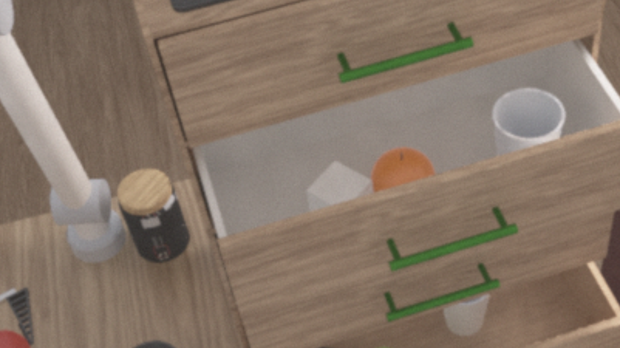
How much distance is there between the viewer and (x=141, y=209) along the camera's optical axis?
140.3cm

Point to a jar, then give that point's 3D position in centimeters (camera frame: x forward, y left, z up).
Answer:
(153, 215), at (141.5, 21.2, -5.7)

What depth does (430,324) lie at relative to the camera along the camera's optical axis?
136.3 centimetres

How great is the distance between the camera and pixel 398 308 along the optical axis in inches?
46.54

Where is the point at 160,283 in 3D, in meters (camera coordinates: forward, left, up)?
(1.472, 0.212, -0.156)

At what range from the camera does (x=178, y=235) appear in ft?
4.820

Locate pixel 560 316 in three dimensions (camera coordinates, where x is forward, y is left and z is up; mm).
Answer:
(1347, -331, -188)

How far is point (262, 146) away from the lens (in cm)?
119.2

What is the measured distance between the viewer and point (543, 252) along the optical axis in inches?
46.58

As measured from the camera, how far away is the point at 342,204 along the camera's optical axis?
975 mm

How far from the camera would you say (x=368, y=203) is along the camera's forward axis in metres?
0.973
